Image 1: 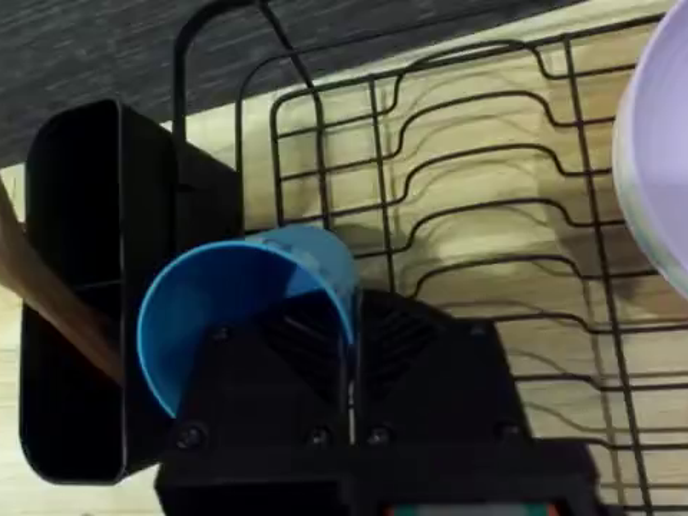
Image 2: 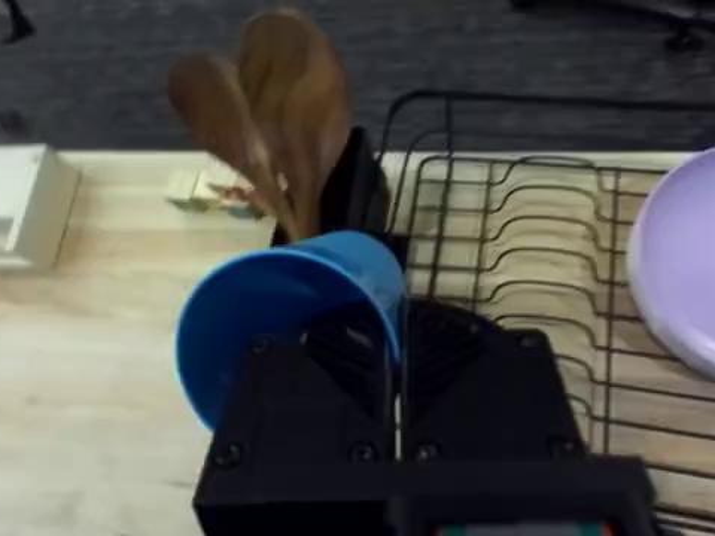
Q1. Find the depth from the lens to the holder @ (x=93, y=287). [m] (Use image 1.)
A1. The camera's distance to the holder @ (x=93, y=287) comes out to 0.22 m.

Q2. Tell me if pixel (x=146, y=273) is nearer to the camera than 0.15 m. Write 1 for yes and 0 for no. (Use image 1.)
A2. 0

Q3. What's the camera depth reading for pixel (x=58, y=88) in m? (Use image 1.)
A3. Judging by eye, pixel (x=58, y=88) is 1.58 m from the camera.

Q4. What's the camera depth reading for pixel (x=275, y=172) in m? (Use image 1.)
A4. The camera sees pixel (x=275, y=172) at a depth of 0.33 m.

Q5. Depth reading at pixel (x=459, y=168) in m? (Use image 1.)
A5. Pixel (x=459, y=168) has a depth from the camera of 0.31 m.

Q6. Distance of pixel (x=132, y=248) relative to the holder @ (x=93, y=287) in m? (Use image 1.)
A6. As the crow flies, the holder @ (x=93, y=287) to pixel (x=132, y=248) is 0.03 m.

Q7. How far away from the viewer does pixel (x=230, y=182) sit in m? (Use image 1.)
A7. The camera is separated from pixel (x=230, y=182) by 0.30 m.

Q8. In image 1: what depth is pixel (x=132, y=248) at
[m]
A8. Pixel (x=132, y=248) sits 0.21 m from the camera.

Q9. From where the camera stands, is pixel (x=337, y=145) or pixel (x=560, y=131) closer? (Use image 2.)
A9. Of pixel (x=337, y=145) and pixel (x=560, y=131), nearest the camera position is pixel (x=337, y=145).

